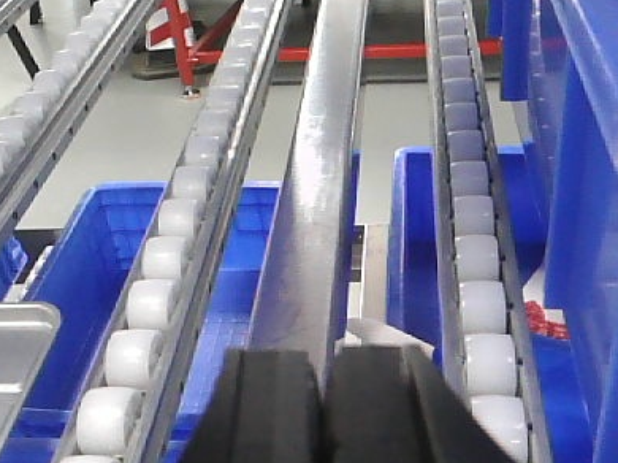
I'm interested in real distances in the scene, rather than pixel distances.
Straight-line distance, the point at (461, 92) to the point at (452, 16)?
Roughly 0.141 m in a straight line.
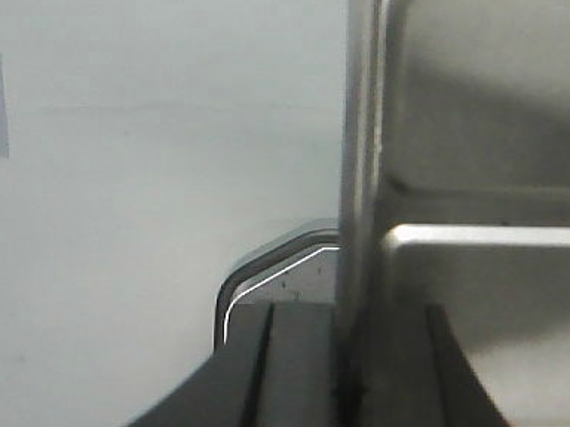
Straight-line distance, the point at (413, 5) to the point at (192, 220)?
Roughly 0.883 m in a straight line.
